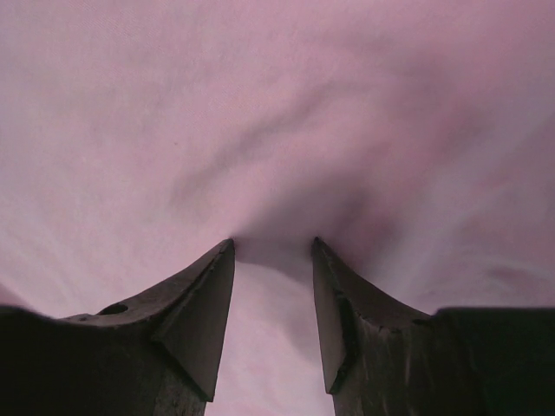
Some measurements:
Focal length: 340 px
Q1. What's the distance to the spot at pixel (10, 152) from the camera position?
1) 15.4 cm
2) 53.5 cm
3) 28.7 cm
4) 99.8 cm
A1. 1

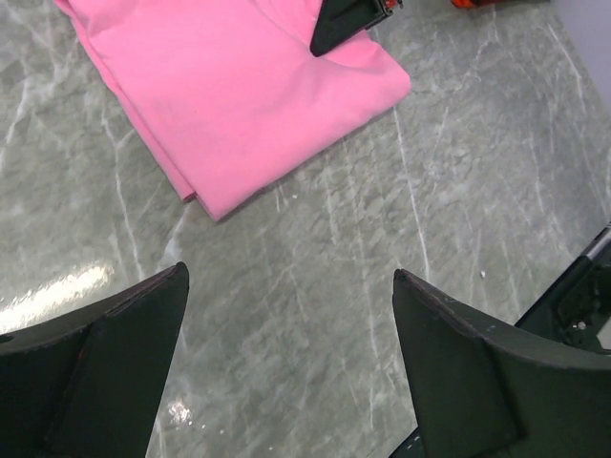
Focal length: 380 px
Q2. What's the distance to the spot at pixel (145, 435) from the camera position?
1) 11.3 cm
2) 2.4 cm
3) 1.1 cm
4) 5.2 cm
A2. 1

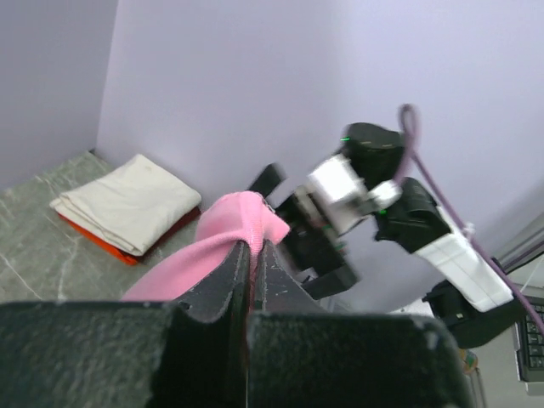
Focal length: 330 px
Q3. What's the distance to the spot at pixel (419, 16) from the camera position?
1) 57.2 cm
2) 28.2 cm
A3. 1

